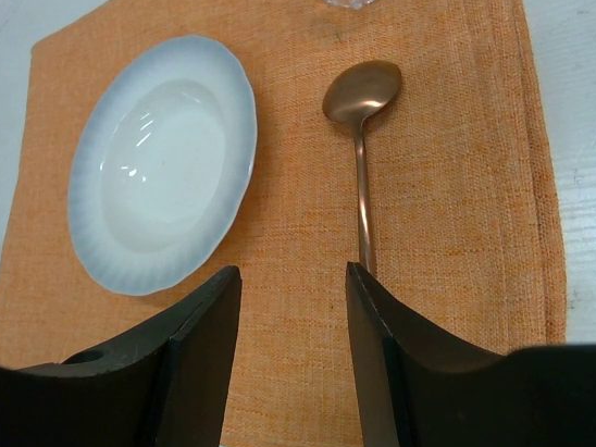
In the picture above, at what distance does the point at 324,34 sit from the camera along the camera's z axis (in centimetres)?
27.7

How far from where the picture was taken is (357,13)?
0.874ft

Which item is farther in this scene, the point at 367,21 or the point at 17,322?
the point at 17,322

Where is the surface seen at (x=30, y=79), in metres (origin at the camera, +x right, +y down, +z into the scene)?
(-0.282, -0.152, 0.454)

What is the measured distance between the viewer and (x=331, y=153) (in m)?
0.26

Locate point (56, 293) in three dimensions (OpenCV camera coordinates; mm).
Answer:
(-210, 60, 376)

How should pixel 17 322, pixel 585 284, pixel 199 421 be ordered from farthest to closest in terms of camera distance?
pixel 17 322
pixel 585 284
pixel 199 421

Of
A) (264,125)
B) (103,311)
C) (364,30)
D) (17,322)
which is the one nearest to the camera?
(364,30)

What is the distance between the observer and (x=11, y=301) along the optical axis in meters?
0.40

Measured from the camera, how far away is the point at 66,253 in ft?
1.25

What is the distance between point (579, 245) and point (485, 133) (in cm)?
6.8

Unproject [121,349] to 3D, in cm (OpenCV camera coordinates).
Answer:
(-3.2, 2.3, 7.9)

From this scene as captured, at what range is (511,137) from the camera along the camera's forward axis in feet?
0.67

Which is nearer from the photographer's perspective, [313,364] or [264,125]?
[313,364]

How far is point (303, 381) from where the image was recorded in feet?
0.78

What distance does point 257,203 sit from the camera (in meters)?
0.28

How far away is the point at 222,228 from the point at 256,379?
3.56 inches

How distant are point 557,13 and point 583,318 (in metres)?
0.15

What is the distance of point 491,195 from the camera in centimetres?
20.6

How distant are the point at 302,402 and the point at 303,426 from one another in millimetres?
12

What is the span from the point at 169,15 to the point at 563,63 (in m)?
0.30

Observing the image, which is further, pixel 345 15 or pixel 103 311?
pixel 103 311

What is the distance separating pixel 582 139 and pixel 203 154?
0.23 metres
